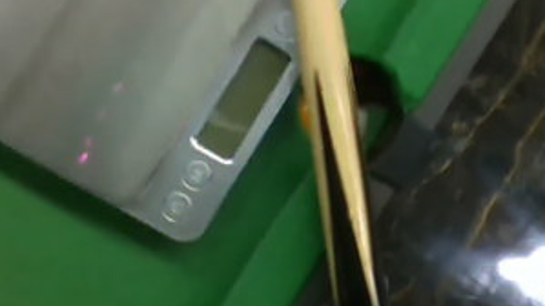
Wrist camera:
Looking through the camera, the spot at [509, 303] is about 35 cm away.
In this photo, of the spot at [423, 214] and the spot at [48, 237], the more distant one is the spot at [423, 214].
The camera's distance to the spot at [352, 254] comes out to 26 cm.
